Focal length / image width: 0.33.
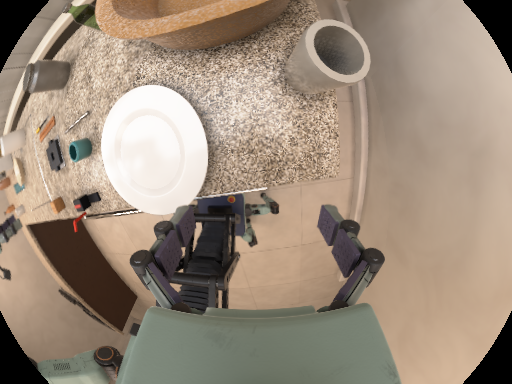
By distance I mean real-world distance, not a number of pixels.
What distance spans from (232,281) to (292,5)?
2.255m

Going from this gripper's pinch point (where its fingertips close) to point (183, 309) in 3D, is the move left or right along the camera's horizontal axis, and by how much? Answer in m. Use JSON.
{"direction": "left", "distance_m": 0.025}

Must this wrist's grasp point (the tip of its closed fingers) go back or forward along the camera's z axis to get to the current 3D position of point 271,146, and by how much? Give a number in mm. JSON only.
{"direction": "forward", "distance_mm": 185}

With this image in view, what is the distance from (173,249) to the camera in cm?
9.6

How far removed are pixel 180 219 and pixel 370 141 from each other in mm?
1345

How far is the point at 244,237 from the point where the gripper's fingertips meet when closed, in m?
1.135

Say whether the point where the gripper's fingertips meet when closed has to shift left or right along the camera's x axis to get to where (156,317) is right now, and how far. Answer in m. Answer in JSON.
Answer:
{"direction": "left", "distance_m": 0.032}

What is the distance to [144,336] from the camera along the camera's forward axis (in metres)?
0.029

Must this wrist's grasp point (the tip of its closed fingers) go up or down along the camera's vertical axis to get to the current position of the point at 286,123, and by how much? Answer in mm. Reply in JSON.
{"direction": "up", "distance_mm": 152}

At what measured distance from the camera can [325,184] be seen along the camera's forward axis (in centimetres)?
133.3

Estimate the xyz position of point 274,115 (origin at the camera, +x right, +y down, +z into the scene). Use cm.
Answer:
(3.5, -14.4, 29.8)

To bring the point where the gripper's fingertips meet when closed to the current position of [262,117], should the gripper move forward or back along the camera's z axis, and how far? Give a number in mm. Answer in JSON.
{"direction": "forward", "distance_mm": 161}

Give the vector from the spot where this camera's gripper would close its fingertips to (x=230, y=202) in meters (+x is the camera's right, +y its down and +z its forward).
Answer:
(-0.161, 0.046, 0.921)

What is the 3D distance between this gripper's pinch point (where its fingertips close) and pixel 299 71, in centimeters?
20.4

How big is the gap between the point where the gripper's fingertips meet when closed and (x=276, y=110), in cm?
23.6

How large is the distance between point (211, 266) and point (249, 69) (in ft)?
2.222

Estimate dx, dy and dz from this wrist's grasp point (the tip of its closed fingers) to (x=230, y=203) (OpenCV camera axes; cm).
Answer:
(-16.2, 5.2, 92.6)

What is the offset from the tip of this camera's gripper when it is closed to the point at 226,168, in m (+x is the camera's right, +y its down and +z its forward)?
(-0.061, -0.068, 0.203)

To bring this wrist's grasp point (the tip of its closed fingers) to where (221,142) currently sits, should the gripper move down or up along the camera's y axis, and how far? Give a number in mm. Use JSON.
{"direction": "up", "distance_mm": 117}

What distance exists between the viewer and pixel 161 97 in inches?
10.20
